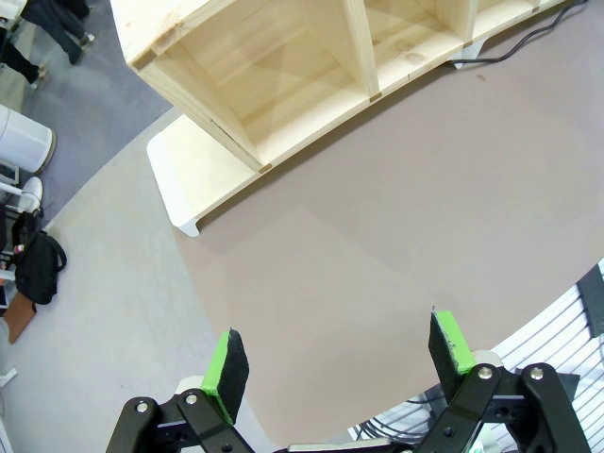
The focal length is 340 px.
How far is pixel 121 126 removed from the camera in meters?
1.818

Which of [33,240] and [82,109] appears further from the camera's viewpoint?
[82,109]

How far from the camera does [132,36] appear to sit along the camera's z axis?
0.241 m

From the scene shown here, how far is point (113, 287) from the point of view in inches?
63.23

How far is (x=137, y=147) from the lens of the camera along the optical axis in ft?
5.662

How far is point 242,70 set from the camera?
1.726ft

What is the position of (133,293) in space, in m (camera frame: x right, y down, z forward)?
(-0.845, 0.313, 1.559)

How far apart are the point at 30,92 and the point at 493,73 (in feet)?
12.457

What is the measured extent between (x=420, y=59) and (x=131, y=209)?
1623 mm

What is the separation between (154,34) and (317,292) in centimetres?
40.0

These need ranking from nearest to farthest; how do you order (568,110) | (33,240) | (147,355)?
(568,110) < (147,355) < (33,240)

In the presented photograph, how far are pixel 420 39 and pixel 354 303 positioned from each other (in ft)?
1.377

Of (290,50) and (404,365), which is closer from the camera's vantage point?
(404,365)

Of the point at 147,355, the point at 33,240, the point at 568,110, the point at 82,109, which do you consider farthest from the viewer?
the point at 82,109

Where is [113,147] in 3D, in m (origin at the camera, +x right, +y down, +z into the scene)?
(-1.131, -0.505, 1.802)

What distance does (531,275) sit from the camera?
416 millimetres

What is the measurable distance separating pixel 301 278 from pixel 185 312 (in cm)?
111.4

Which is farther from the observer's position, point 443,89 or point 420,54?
point 443,89

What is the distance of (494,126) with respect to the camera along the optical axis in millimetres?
467

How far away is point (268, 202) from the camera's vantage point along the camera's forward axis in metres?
0.553

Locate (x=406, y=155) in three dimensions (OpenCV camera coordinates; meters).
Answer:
(0.161, -0.118, 0.501)

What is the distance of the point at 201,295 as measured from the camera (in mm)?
558

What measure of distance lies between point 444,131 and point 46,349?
2.465m
